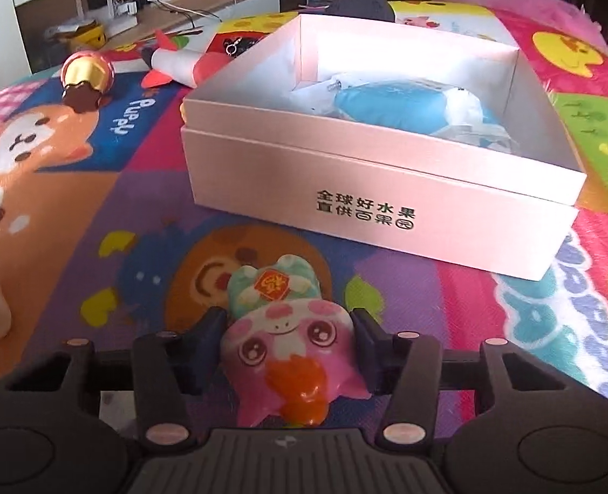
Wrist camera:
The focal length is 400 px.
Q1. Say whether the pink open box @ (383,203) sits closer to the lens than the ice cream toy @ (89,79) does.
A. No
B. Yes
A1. B. Yes

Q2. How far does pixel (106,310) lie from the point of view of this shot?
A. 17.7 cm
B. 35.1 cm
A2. A. 17.7 cm

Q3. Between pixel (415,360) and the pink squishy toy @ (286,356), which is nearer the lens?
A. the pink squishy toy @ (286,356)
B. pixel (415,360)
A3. B. pixel (415,360)

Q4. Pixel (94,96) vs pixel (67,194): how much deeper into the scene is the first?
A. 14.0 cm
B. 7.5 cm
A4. B. 7.5 cm

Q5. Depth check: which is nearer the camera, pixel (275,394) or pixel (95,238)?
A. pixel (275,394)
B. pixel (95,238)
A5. A. pixel (275,394)

